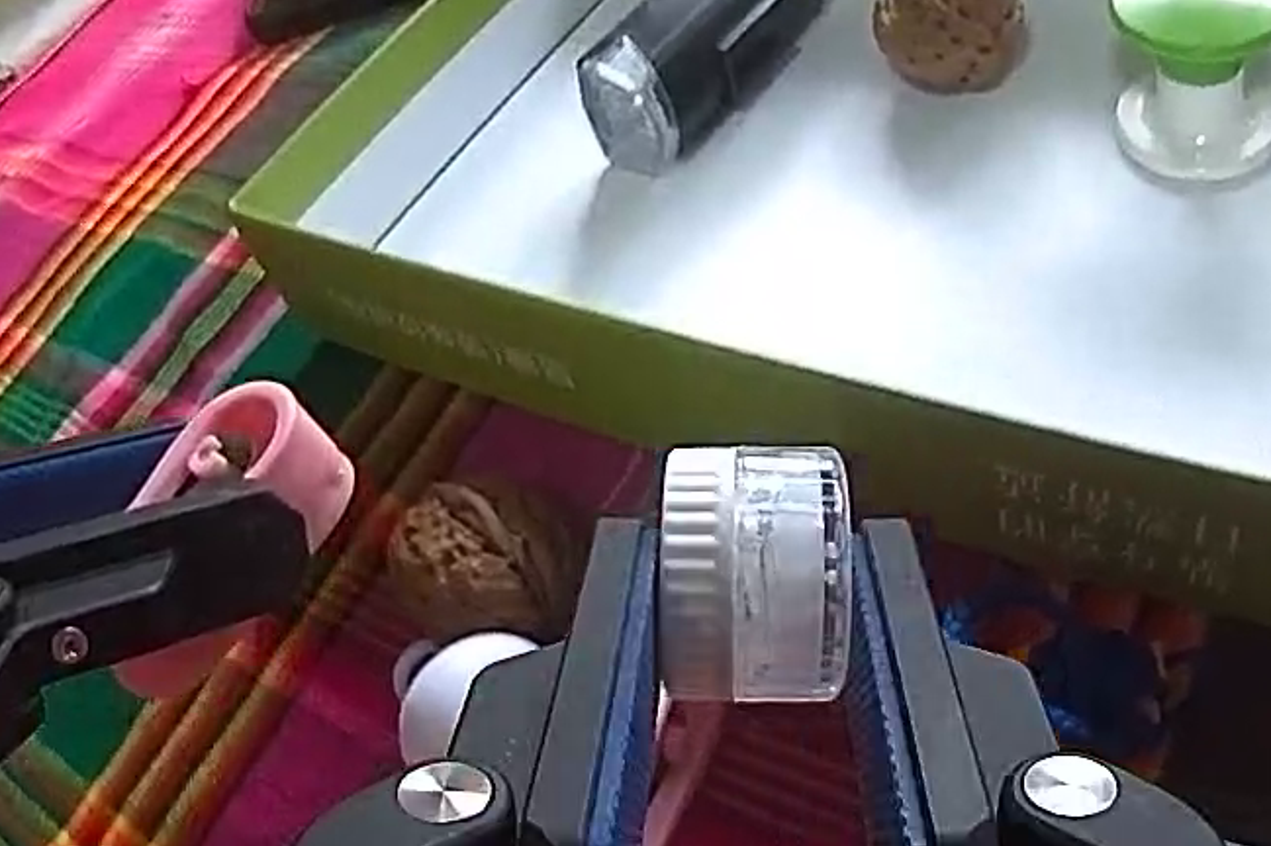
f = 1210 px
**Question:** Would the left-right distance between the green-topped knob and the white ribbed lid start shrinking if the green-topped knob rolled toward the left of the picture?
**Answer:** yes

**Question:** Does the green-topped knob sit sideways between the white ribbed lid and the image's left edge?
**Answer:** no

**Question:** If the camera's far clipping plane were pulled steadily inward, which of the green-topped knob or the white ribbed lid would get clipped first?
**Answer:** the green-topped knob

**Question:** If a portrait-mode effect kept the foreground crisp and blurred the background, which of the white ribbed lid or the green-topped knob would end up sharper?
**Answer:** the white ribbed lid

